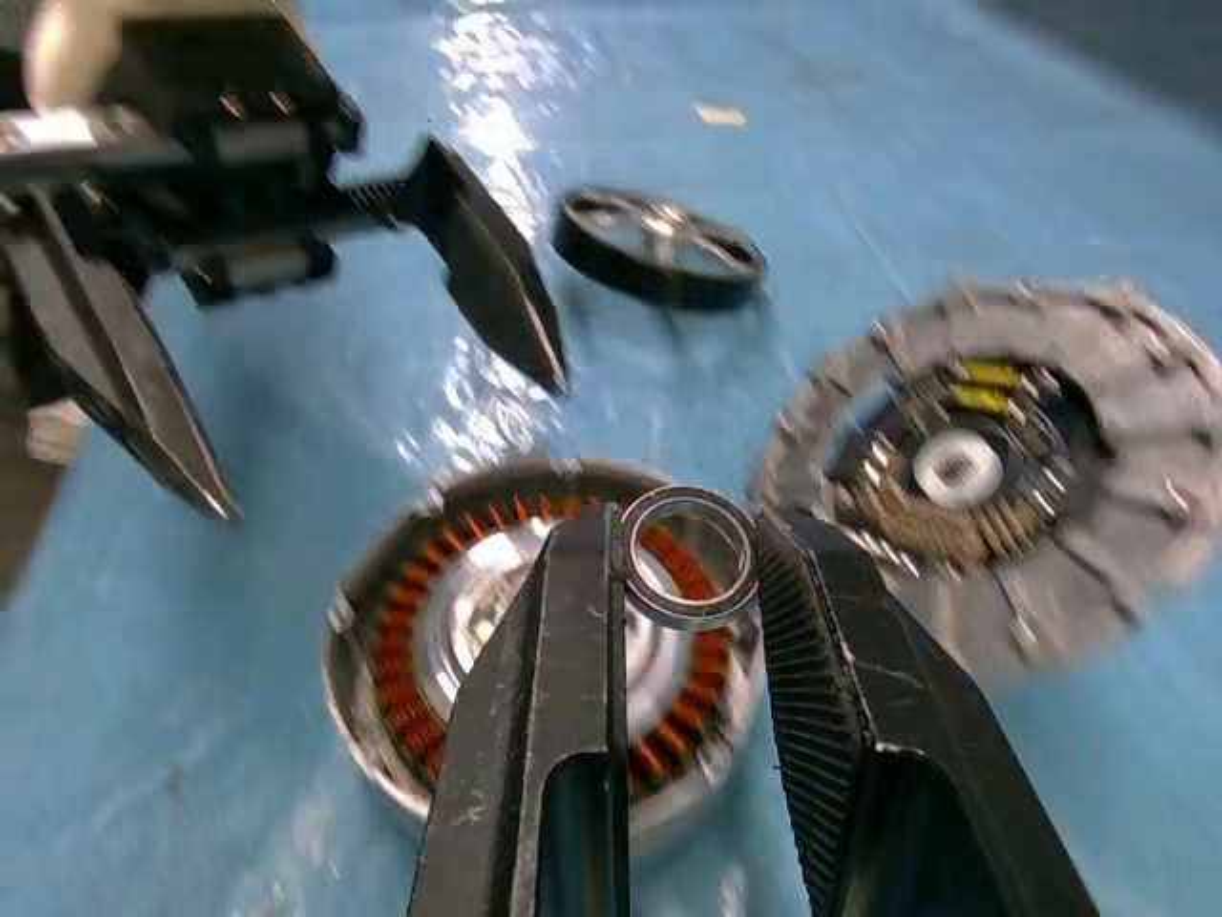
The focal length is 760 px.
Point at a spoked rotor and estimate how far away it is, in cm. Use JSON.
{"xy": [661, 247], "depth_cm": 29.5}
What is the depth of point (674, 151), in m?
0.436
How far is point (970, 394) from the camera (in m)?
0.163
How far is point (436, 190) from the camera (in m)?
0.188
